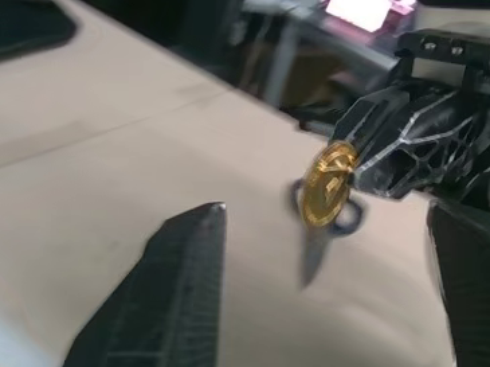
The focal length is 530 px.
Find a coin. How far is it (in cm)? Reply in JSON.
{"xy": [326, 184], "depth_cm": 12.0}
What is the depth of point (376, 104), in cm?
15.4
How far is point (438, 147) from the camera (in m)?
0.158
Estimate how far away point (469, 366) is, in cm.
8.2
